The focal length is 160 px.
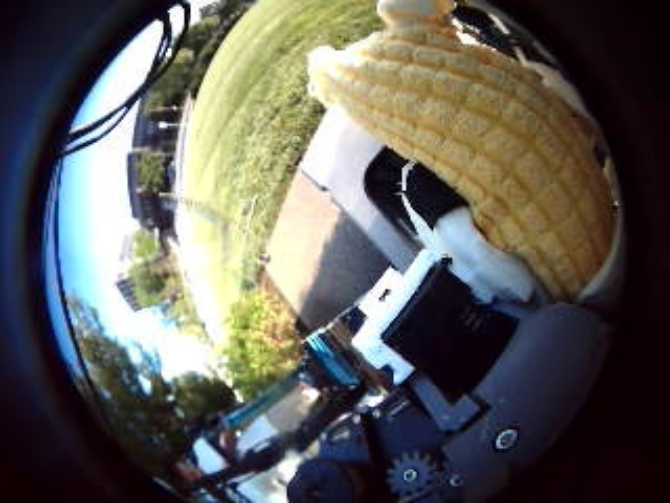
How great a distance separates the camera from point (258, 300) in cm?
195.3

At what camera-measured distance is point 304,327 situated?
1844 millimetres

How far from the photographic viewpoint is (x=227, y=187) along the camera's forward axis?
2.322 metres

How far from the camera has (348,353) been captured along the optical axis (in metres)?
0.331

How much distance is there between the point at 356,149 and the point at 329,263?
987 millimetres

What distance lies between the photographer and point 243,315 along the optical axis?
1725 millimetres

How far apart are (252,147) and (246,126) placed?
465mm

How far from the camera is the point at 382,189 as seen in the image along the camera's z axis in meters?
0.300

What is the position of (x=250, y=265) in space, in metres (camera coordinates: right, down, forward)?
(-1.291, 0.281, 2.283)

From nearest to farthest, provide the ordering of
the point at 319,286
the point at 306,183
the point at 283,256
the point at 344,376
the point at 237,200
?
the point at 344,376 → the point at 306,183 → the point at 319,286 → the point at 283,256 → the point at 237,200

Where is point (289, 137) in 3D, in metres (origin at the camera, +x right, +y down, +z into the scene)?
(-0.384, -0.965, 1.199)

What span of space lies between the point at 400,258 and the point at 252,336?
1953 millimetres

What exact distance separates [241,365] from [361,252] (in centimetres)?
193.3

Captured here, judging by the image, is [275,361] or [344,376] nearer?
[344,376]

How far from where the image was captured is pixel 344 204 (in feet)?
1.499

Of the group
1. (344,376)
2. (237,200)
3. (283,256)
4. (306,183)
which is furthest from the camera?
(237,200)

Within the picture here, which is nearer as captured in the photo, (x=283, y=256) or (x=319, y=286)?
(x=319, y=286)

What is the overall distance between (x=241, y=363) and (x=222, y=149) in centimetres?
344.1

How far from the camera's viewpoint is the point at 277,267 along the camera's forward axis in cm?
182.0

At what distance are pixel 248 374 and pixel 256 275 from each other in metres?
1.381

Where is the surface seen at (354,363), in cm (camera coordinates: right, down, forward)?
(5.1, 27.9, 32.5)

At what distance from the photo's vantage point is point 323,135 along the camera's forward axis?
1.418 feet

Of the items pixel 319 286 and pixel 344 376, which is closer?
pixel 344 376
